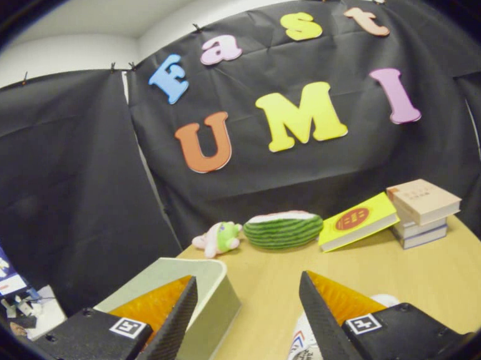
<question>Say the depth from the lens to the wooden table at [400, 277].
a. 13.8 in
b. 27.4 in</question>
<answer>a.</answer>
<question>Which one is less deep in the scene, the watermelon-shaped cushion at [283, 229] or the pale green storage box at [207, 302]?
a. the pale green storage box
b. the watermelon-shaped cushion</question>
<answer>a.</answer>
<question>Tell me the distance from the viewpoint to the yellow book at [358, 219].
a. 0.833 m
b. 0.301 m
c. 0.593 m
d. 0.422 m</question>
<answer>c.</answer>
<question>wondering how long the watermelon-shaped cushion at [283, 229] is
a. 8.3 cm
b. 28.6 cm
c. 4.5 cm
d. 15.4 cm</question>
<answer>b.</answer>
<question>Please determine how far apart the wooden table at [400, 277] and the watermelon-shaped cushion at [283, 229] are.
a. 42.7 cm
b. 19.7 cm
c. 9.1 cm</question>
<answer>a.</answer>
